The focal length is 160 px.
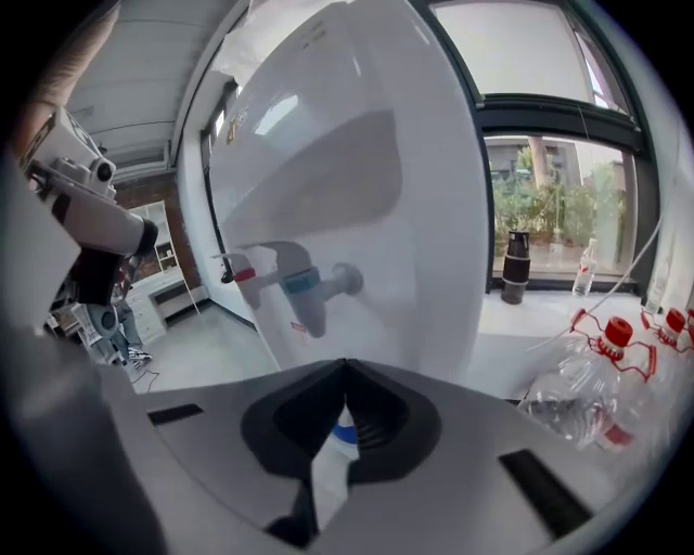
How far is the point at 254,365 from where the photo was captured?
0.963 m

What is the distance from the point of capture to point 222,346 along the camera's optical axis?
1.193 meters

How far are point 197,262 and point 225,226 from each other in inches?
113.40

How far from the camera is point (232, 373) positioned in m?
0.898

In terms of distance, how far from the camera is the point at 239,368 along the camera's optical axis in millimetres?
948

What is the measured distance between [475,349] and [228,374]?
1.376m

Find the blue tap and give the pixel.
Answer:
[303,284]

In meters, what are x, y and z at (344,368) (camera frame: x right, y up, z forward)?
(-0.002, -0.060, 0.099)

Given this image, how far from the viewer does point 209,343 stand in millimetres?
1258

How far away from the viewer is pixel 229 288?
144.3cm

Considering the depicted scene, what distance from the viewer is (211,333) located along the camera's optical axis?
142.9 cm

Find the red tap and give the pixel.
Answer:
(247, 270)

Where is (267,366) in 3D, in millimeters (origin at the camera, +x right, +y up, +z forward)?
(-537, -602, 951)

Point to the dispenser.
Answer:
(358, 185)

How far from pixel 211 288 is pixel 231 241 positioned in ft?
8.204

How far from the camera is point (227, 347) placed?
117.9 centimetres

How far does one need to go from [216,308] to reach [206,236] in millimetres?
1109
